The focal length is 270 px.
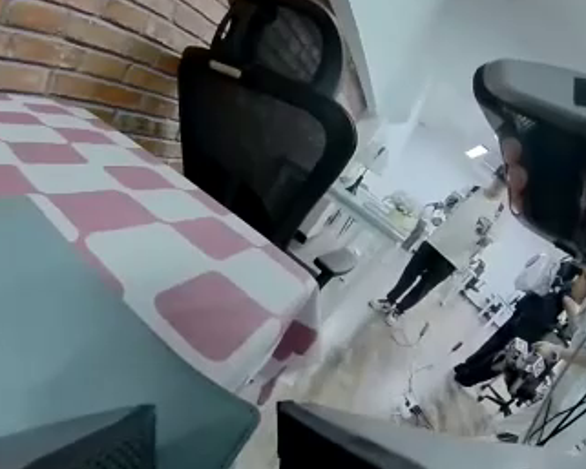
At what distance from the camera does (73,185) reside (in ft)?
0.683

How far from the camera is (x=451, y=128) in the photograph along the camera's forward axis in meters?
3.942

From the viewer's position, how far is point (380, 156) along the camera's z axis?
183.1cm

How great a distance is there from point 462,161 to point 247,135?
454.0cm

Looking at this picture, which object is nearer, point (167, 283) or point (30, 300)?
point (30, 300)

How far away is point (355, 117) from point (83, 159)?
2.561 meters

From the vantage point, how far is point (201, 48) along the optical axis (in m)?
0.538

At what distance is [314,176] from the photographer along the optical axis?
49.7cm

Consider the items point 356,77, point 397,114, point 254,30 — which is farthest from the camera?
point 397,114

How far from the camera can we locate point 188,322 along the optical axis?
160mm

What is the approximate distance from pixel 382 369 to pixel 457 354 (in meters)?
1.757

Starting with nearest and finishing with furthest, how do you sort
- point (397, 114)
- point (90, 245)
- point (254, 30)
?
1. point (90, 245)
2. point (254, 30)
3. point (397, 114)

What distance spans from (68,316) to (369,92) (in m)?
2.249

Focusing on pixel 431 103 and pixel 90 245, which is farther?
pixel 431 103

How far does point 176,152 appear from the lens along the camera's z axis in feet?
2.732

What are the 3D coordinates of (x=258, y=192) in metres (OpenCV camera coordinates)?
(-0.072, -0.091, 0.592)

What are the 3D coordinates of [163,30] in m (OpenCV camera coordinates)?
(-0.273, -0.500, 0.540)

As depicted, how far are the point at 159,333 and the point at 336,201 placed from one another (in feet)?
4.984

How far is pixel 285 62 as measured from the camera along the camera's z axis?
48.4 cm

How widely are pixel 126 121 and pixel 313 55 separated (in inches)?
18.44

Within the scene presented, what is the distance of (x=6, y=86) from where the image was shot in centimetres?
30.1

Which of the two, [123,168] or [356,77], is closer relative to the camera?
[123,168]

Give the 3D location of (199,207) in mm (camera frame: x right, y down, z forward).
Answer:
(-112, -35, 324)
